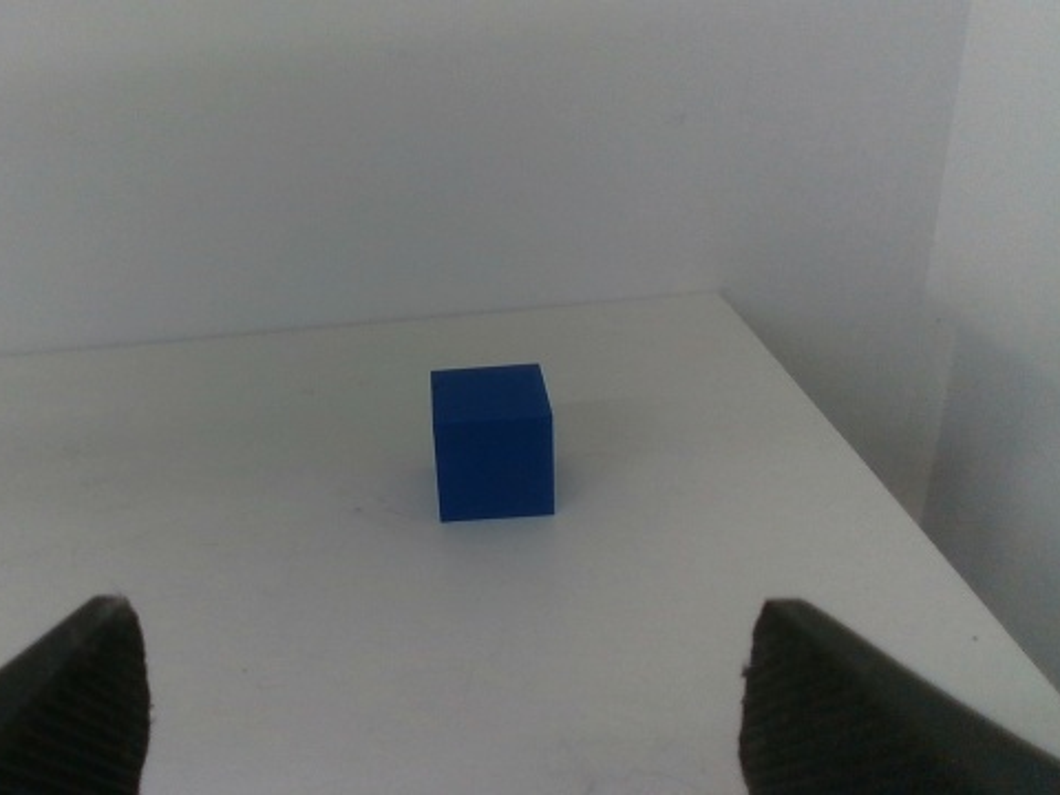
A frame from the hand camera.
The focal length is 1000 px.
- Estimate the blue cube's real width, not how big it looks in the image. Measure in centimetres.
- 5.0cm
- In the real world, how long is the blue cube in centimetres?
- 7.1cm
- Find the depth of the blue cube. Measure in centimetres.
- 44.4cm
